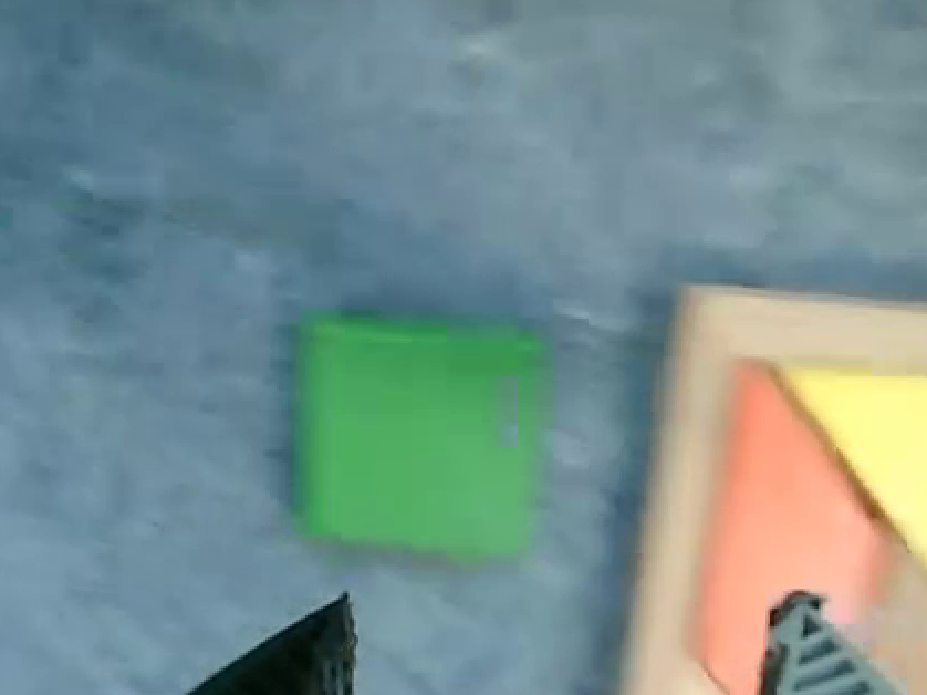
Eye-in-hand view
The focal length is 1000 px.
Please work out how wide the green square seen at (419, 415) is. The real-world width of the green square seen at (419, 415) is close to 37 mm.
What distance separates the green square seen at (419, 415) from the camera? Along the camera's viewing axis, the green square seen at (419, 415) is 150 mm out.
